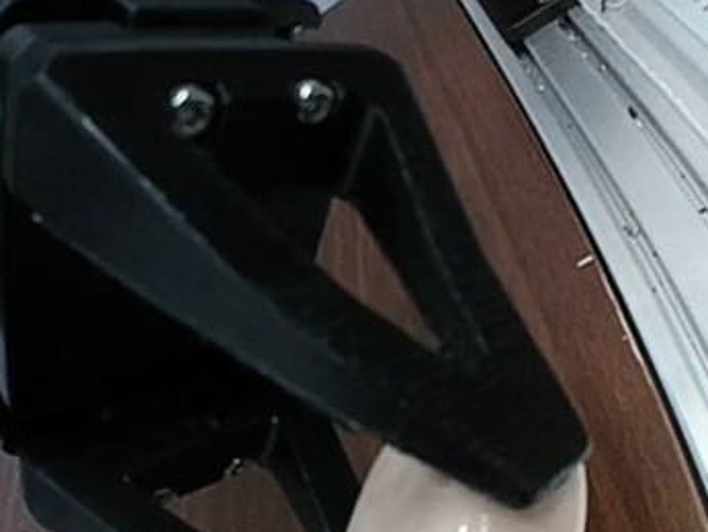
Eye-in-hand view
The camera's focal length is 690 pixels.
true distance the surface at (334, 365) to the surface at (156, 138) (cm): 3.4
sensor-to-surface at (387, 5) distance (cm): 51.4
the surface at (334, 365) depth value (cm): 7.1
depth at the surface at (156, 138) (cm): 7.8
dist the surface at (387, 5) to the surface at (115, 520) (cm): 48.0
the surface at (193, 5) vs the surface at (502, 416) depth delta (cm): 3.1
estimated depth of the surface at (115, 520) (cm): 10.8
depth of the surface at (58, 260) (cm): 10.0
